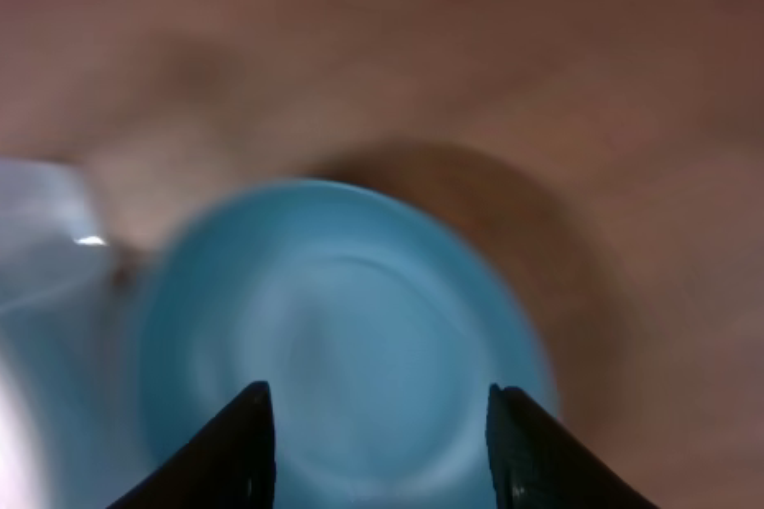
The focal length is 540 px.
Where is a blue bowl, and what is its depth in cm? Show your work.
Location: (321, 294)
Edge pixels: (133, 344), (539, 344)
Size in the image = 539 - 133 = 406 px
Real size ≈ 19.6 cm
Depth = focal length × real size / size in the image = 540 × 19.6 / 406 = 26.1 cm
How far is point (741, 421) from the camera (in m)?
0.232
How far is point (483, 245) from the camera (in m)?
0.252
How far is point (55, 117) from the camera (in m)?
0.307
